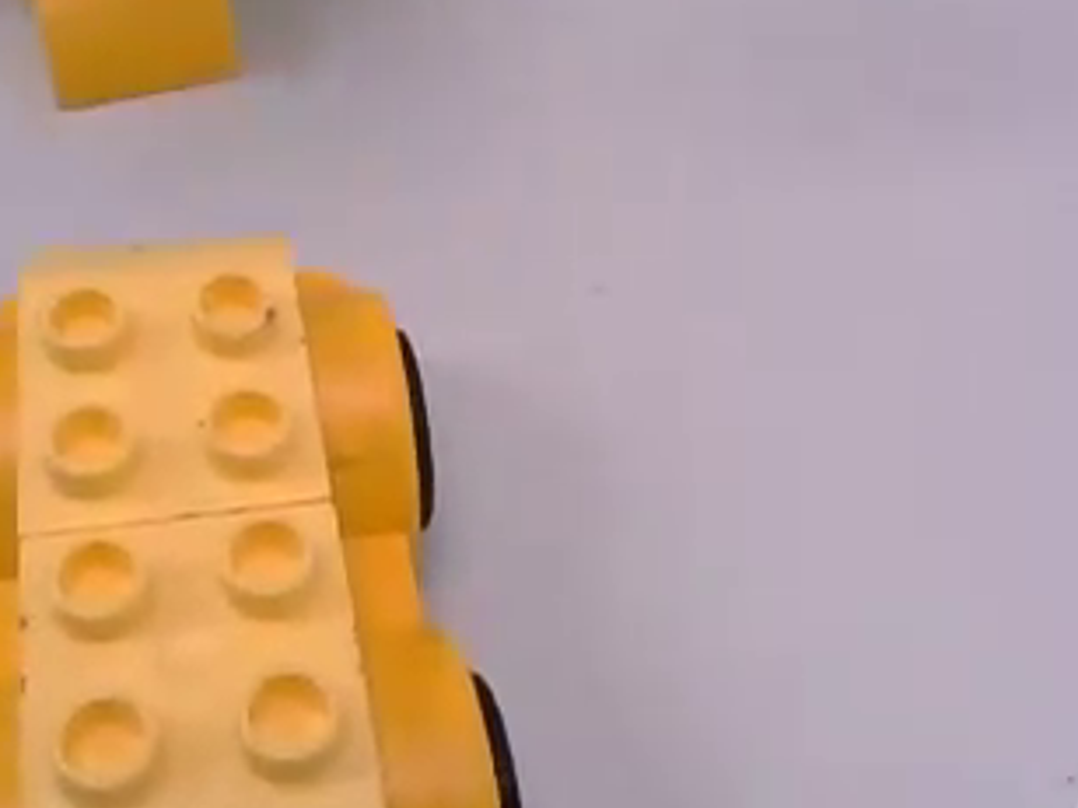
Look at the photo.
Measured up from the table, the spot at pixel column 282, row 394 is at 41 mm.
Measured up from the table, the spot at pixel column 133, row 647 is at 39 mm.
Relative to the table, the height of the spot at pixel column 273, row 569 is 40 mm.
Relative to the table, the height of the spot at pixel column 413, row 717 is 34 mm.
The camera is 161 mm above the table.
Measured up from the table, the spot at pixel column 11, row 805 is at 37 mm.
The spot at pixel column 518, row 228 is 0 mm above the table.
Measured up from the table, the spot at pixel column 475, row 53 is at 0 mm.
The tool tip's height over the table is 67 mm.
